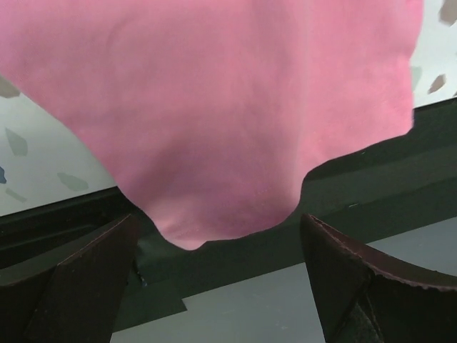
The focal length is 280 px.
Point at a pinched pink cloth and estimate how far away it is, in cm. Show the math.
Position in the image: (208, 103)
Opposite edges: (65, 124), (411, 124)
Apparent span = 411 - 65 = 346 px
True span ≈ 18.8 cm
Distance from the camera = focal length · true span / apparent span = 280 · 18.8 / 346 = 15.2 cm
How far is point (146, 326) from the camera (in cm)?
22.8
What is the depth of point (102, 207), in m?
0.16
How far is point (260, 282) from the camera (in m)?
0.23
